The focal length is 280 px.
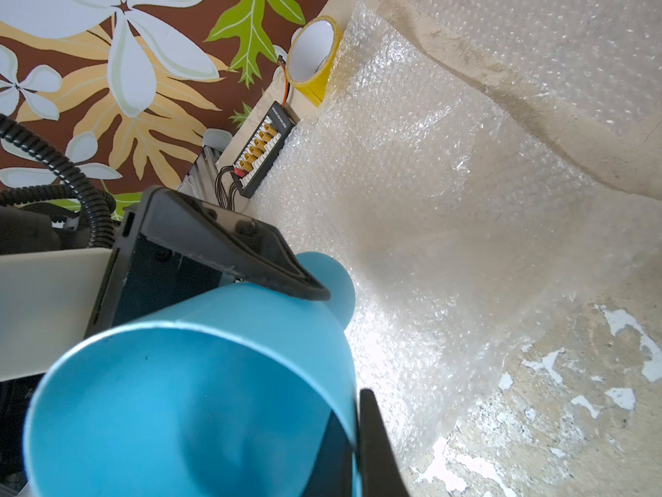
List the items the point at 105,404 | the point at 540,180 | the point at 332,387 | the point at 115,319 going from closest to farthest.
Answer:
1. the point at 332,387
2. the point at 105,404
3. the point at 115,319
4. the point at 540,180

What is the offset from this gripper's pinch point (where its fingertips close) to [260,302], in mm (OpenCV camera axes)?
(-31, -34, 1)

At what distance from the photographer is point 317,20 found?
1.203 ft

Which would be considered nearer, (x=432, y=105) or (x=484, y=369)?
(x=484, y=369)

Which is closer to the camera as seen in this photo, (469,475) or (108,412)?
(108,412)

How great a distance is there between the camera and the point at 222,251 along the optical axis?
4.55 inches

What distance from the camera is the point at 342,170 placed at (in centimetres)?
36.4

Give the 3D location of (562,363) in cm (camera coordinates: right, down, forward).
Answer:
(17.9, 8.2, 20.2)

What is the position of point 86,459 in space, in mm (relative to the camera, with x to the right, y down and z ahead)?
(-75, 61, 92)

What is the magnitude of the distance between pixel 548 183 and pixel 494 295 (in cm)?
9.9

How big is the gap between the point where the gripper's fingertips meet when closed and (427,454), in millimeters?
217

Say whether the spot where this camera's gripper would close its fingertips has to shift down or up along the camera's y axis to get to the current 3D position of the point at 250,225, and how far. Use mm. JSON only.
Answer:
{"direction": "up", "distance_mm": 62}

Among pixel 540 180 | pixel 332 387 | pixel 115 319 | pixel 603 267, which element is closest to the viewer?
pixel 332 387

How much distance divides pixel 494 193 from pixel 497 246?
0.152ft

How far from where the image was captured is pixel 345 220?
0.349m

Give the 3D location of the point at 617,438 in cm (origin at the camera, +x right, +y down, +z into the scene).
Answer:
(19.9, 12.2, 17.8)

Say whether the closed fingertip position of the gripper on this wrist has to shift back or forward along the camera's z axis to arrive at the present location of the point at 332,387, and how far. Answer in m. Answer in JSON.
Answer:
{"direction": "back", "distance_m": 0.020}

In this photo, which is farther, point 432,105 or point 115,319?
point 432,105

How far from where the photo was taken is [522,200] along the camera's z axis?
233 millimetres

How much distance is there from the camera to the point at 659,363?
6.73 inches

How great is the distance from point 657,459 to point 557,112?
0.248m

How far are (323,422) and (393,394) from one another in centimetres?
18.7

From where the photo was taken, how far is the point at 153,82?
0.474 m

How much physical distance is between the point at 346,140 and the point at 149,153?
409mm

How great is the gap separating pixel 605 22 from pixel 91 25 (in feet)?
1.927

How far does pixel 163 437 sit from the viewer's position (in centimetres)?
11.0

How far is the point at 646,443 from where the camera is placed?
6.68 inches
